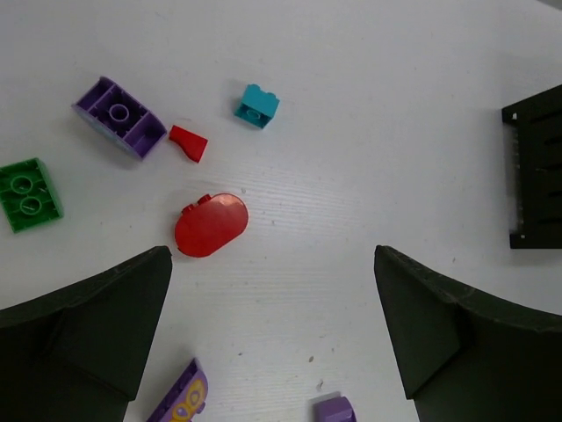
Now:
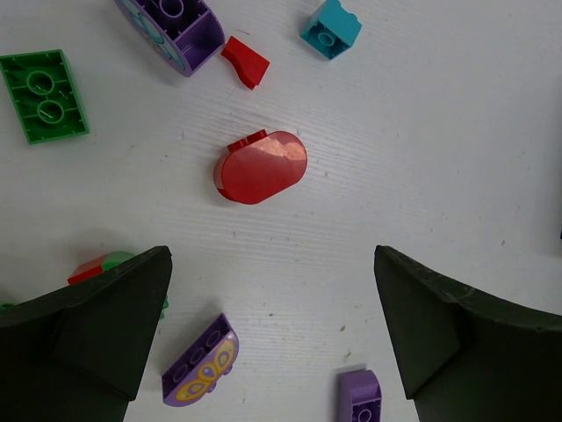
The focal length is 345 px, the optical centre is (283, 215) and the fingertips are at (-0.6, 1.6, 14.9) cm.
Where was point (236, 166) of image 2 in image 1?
[186, 227]
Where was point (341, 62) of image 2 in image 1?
[271, 129]
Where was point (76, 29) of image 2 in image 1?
[49, 139]
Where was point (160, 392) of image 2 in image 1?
out of view
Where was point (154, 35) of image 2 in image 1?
[108, 136]
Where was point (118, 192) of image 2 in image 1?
[93, 263]
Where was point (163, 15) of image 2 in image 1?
[113, 120]
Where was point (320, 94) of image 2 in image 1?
[257, 157]
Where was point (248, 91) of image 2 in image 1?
[195, 164]
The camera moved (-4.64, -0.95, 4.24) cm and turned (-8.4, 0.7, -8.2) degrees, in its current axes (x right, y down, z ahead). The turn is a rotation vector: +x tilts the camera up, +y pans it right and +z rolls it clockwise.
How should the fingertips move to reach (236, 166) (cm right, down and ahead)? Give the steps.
Match in image 1: (186, 227)
Lens distortion: small
Without the rotation = (186, 227) rotated by (8.4, -0.7, 8.2) degrees = (183, 162)
Disparity in x = 183 - 236 = -53 px
Pixels from centre = 183 - 283 = -100 px
Depth = (focal length * move right - pixels from centre * move ahead) / disparity = (345 * (-4.64) - (-100) * 4.24) / (-53) = (-1600.8 - (-424)) / (-53) = -1176.8 / (-53) = 22.2 cm
Right of the camera = (x - centre x) * depth / focal length = (236 - 283) * 22.2 / 345 = -3.0 cm
Down from the camera = (y - centre y) * depth / focal length = (166 - 215) * 22.2 / 345 = -3.2 cm
From the fingertips = (right, down, depth) - fingertips = (-3.0, -3.2, 22.2) - (-0.6, 1.6, 14.9) = (-2.4, -4.8, 7.3) cm
Between the fingers? no
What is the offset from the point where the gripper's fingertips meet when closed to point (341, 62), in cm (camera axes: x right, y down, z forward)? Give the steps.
Match in image 1: (271, 129)
Lens distortion: small
Without the rotation = (271, 129) rotated by (8.4, -0.7, 8.2) degrees = (283, 72)
Disparity in x = 283 - 341 = -58 px
Pixels from centre = 283 - 283 = 0 px
Depth = (focal length * move right - pixels from centre * move ahead) / disparity = (345 * (-4.64) - 0 * 4.24) / (-58) = (-1600.8 - 0) / (-58) = -1600.8 / (-58) = 27.6 cm
Right of the camera = (x - centre x) * depth / focal length = (341 - 283) * 27.6 / 345 = 4.6 cm
Down from the camera = (y - centre y) * depth / focal length = (62 - 215) * 27.6 / 345 = -12.2 cm
From the fingertips = (right, down, depth) - fingertips = (4.6, -12.2, 27.6) - (-0.6, 1.6, 14.9) = (5.2, -13.8, 12.7) cm
Between the fingers? no
